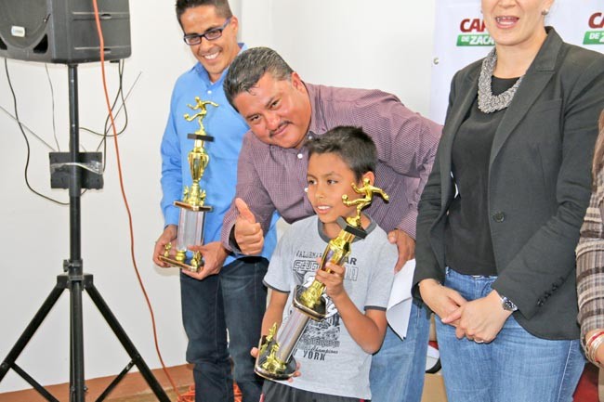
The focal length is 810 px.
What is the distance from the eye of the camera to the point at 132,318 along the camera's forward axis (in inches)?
144

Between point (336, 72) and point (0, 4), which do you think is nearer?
point (0, 4)

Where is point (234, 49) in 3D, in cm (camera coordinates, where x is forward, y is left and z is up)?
(260, 22, 49)

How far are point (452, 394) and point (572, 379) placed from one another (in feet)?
0.85

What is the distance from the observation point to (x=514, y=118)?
152cm

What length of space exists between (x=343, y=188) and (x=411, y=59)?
40.2 inches

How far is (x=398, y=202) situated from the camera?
202 cm

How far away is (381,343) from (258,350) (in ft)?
0.94

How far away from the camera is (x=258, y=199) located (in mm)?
2158

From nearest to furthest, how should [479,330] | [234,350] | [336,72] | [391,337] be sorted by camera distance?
[479,330], [391,337], [234,350], [336,72]

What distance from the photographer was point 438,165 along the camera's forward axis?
176 cm

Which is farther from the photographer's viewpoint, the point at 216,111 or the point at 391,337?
the point at 216,111

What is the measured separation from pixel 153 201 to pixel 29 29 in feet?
4.04

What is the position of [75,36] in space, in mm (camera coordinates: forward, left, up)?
(2477, 691, 502)

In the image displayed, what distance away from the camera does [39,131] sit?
3.38m

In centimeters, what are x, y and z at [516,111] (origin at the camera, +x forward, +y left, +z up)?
(152, -40, 17)

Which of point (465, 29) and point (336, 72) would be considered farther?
point (336, 72)

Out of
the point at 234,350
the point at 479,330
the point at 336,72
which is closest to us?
the point at 479,330

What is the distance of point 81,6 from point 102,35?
11 centimetres

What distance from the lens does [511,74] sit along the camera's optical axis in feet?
5.25

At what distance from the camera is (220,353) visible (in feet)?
8.78

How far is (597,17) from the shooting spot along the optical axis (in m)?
2.19

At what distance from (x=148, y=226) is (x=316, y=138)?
71.5 inches
